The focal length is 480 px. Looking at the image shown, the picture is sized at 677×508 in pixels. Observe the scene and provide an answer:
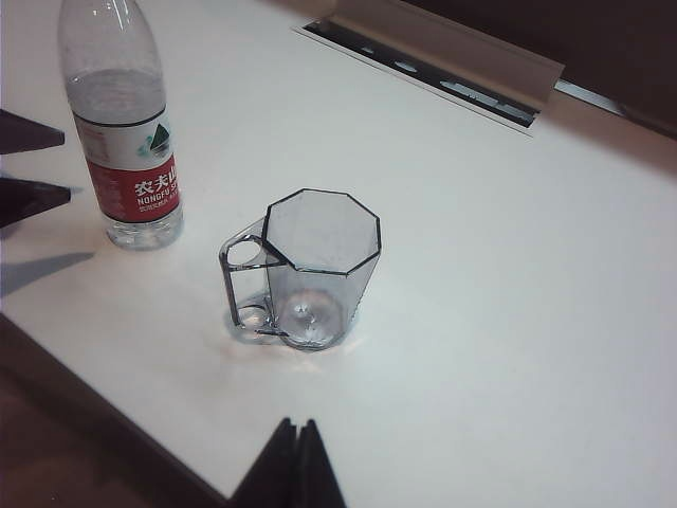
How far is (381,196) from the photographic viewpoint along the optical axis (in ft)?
1.676

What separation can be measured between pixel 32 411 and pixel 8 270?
0.885m

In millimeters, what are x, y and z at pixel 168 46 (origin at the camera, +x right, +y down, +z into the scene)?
(-241, -283, 662)

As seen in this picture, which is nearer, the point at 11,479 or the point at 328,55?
the point at 328,55

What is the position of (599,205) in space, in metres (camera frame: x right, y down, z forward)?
(0.292, -0.053, 0.555)

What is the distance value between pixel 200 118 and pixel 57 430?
870mm

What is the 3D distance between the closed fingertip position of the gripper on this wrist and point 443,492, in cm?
26.0

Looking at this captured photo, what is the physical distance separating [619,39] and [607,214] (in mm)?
274

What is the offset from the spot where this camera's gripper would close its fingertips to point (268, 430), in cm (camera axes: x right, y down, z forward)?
(-4.3, 8.3, 23.0)

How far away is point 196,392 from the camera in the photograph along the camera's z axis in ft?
1.102

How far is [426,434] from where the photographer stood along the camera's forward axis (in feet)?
1.113

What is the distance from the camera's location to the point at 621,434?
0.362 meters

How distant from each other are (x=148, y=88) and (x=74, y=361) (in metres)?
0.195

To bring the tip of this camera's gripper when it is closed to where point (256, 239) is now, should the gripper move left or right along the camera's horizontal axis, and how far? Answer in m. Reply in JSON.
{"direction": "left", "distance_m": 0.047}

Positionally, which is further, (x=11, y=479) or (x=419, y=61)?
(x=11, y=479)

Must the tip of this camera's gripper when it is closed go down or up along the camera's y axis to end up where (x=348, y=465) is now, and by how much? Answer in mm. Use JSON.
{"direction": "down", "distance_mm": 103}

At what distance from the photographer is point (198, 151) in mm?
516

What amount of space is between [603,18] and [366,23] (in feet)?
1.147

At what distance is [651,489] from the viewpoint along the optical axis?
336mm

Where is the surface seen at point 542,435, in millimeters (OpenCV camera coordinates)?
(144, 133, 352)

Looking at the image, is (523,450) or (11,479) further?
(11,479)

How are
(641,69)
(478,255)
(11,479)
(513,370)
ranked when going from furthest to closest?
1. (11,479)
2. (641,69)
3. (478,255)
4. (513,370)

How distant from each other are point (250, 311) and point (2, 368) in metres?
1.065

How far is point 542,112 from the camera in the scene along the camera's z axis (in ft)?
2.256

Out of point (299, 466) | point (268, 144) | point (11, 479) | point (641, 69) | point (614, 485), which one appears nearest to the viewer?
point (299, 466)

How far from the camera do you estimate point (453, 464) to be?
1.077ft

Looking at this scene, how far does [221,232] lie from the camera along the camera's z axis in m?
0.441
